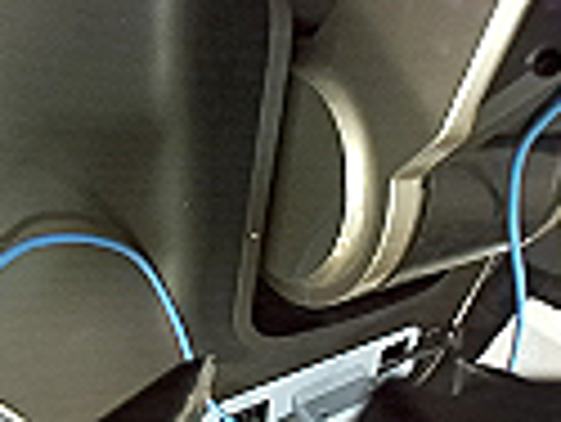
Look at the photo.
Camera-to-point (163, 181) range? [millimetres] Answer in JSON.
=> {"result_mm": 206}
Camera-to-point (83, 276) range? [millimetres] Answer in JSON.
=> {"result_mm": 191}
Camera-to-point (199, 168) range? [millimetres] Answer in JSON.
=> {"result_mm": 205}
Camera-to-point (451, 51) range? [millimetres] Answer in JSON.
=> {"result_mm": 139}
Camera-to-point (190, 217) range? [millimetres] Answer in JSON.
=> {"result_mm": 213}
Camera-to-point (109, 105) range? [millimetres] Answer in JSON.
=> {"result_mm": 182}
